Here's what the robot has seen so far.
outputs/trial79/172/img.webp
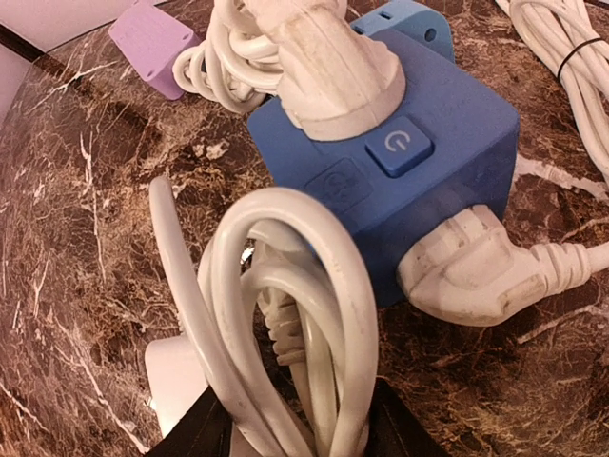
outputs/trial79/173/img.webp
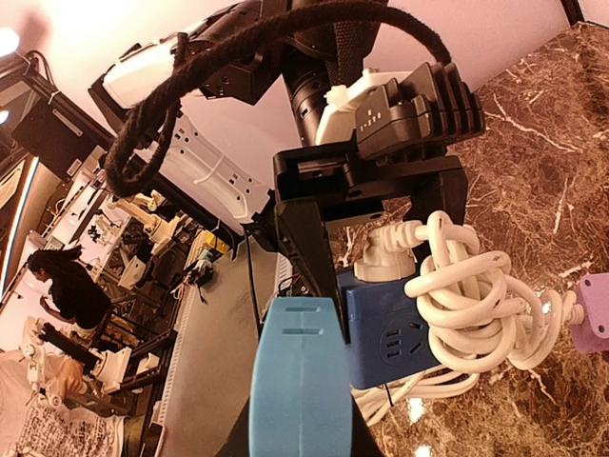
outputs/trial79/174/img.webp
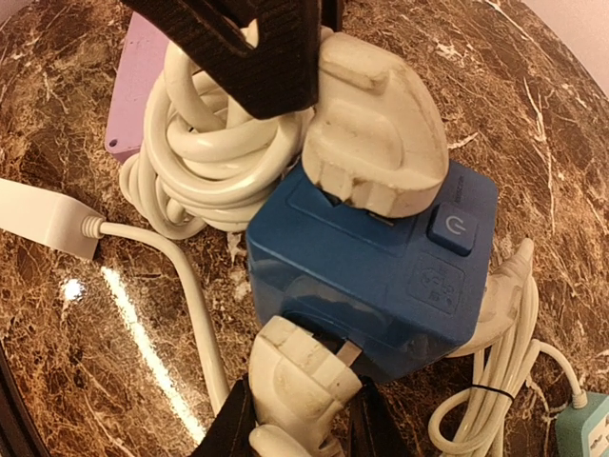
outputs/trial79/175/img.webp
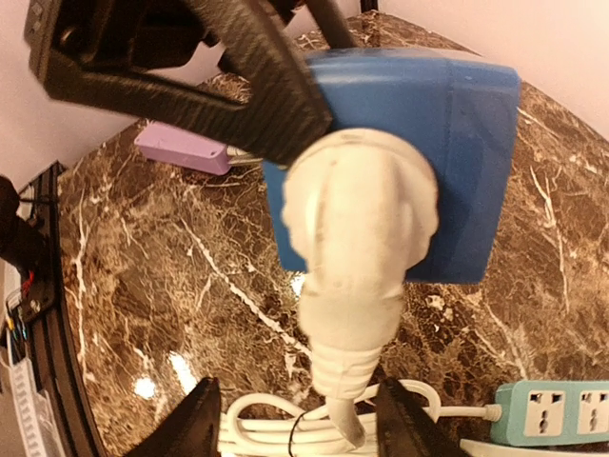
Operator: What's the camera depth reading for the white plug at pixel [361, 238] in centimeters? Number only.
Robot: 5.4
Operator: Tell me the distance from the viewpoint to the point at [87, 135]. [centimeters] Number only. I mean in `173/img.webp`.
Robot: 76.3
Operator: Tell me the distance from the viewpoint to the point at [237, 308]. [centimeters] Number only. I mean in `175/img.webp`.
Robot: 28.1
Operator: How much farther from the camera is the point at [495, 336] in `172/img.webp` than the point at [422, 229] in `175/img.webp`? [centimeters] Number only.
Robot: 5.4
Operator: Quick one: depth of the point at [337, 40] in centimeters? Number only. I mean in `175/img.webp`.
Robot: 11.1
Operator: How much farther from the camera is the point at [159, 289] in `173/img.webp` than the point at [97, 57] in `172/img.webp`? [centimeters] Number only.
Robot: 302.1
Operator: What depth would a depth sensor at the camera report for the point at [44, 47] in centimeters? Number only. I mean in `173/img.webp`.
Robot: 51.7
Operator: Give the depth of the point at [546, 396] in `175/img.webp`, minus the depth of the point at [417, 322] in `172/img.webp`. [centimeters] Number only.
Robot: 3.3
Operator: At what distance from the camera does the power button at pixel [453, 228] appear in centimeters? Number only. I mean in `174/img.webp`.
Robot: 7.4
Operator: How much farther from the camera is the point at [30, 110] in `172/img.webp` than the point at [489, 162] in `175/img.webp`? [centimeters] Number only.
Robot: 32.2
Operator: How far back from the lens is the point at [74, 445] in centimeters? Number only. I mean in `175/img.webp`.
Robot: 22.4
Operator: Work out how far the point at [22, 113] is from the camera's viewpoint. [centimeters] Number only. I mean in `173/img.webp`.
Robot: 60.0
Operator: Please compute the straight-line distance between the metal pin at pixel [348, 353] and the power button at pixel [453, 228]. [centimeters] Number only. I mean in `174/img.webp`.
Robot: 4.1
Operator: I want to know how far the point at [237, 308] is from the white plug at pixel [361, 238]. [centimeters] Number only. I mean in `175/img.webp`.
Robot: 24.6
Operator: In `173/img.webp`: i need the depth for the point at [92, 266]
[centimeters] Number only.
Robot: 315.8
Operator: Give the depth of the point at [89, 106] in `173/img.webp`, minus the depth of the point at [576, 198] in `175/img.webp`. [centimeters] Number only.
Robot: 36.7
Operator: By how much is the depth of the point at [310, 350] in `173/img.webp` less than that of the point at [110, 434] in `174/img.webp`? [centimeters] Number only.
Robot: 9.2
